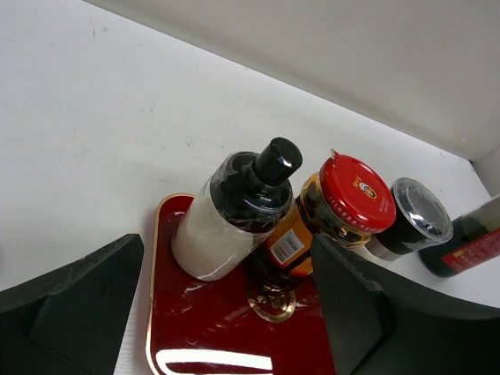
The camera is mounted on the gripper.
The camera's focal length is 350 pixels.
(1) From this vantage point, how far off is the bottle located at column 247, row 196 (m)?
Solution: Somewhere near 0.228 m.
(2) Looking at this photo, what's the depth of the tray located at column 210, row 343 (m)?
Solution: Estimated at 0.278 m.
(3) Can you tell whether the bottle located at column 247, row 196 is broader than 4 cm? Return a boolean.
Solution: true
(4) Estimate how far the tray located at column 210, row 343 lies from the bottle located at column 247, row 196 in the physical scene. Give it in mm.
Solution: The distance is about 132 mm.
